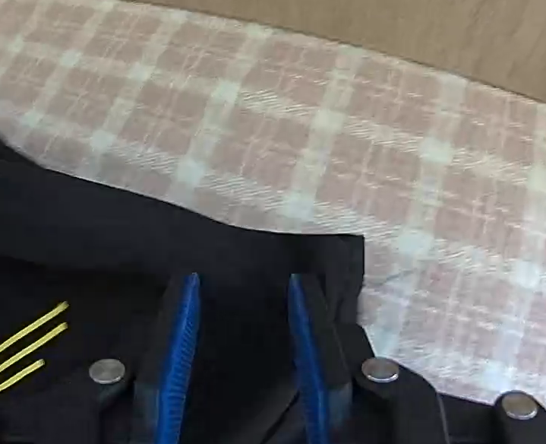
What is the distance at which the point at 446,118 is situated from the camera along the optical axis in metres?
0.15

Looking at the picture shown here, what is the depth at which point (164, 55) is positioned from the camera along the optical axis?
0.18m

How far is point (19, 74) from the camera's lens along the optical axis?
18.8 cm

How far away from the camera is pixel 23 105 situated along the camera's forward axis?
7.16 inches

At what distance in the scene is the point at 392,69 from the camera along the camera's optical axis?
0.523 ft

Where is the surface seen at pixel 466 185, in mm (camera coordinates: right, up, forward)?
(63, 11, 143)

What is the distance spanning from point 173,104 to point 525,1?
0.13m

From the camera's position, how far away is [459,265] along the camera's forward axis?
0.449ft

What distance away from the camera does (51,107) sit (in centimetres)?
17.8

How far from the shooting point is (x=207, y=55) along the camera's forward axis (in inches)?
6.80

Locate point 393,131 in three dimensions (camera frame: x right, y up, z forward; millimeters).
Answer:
(41, 30, 152)

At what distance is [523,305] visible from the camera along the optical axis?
5.10 inches

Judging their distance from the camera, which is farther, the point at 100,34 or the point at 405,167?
the point at 100,34

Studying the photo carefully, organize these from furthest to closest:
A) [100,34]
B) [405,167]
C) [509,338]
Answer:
[100,34]
[405,167]
[509,338]

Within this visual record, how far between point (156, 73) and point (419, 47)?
0.338 feet

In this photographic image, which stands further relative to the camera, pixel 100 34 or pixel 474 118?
pixel 100 34

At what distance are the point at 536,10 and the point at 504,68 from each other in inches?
1.18

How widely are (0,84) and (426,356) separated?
214 mm

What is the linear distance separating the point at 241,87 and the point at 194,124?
0.072ft

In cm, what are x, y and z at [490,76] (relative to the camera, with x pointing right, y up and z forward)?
(8.2, 5.1, 15.4)

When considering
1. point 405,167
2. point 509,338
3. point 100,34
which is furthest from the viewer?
point 100,34

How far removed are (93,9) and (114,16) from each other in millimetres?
15

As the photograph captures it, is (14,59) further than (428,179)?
Yes
